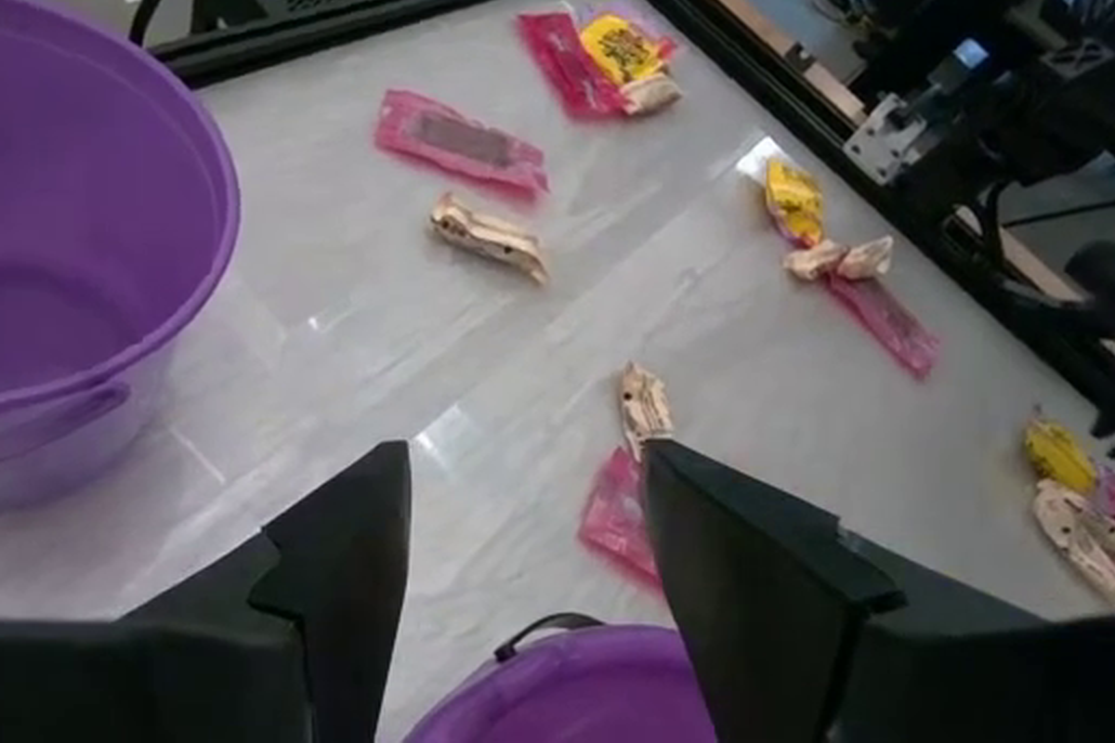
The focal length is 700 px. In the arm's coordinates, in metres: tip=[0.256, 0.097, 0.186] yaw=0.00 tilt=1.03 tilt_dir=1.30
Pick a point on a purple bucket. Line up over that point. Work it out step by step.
Purple bucket: at (1, 232)
Spot straight below the gripper: (274, 697)
Offset right in the image ≈ -0.137 m
Offset up in the image ≈ 0.150 m
Image right, in the arm's axes = (cos(yaw), sin(yaw)) = (cos(0.00), sin(0.00)) = (1.000, 0.000)
Image up, in the arm's axes = (-sin(yaw), cos(yaw)) = (0.000, 1.000)
Move = offset right · image right + offset up · image up = -0.137 · (1.000, 0.000) + 0.150 · (0.000, 1.000) = (-0.137, 0.150) m
New position = tip + move = (0.256, 0.097) + (-0.137, 0.150) = (0.119, 0.247) m
Length of the move = √((-0.137)² + 0.150²) = 0.203 m
Lined up before moving (within 0.02 m)? 0.203 ≥ 0.02, so no
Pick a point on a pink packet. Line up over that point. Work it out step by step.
Pink packet: at (427, 133)
Spot straight below the gripper: (274, 697)
Offset right in the image ≈ 0.039 m
Offset up in the image ≈ 0.320 m
Image right, in the arm's axes = (cos(yaw), sin(yaw)) = (cos(0.00), sin(0.00)) = (1.000, 0.000)
Image up, in the arm's axes = (-sin(yaw), cos(yaw)) = (0.000, 1.000)
Move = offset right · image right + offset up · image up = 0.039 · (1.000, 0.000) + 0.320 · (0.000, 1.000) = (0.039, 0.320) m
New position = tip + move = (0.256, 0.097) + (0.039, 0.320) = (0.295, 0.417) m
Length of the move = √(0.039² + 0.320²) = 0.322 m
Lined up before moving (within 0.02 m)? 0.322 ≥ 0.02, so no
